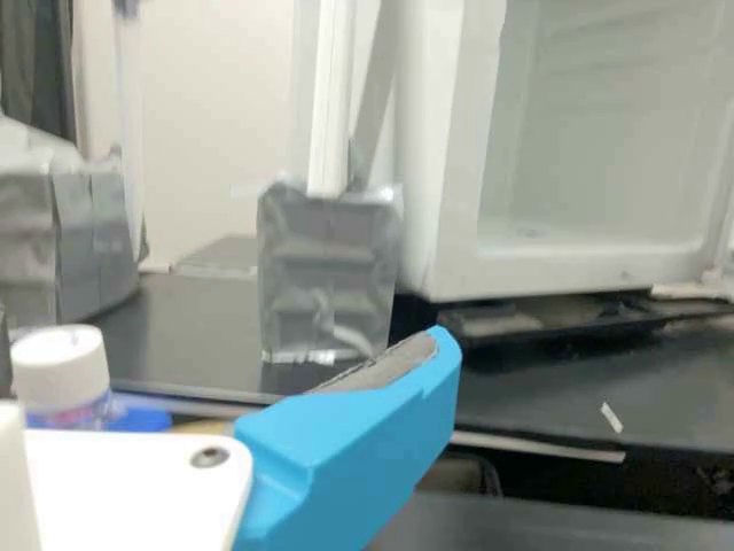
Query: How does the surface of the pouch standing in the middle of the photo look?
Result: It looks silvery, shiny and creased.
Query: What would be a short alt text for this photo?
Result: Blue gripper finger near a dark lab bench
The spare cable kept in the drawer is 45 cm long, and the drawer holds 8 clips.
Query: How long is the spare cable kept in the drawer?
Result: The spare cable is 45 cm long.
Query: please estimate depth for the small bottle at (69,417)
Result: 23.6 centimeters
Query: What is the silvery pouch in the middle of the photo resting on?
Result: It is resting on a dark, flat surface.
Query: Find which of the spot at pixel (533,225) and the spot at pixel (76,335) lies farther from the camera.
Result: the spot at pixel (533,225)
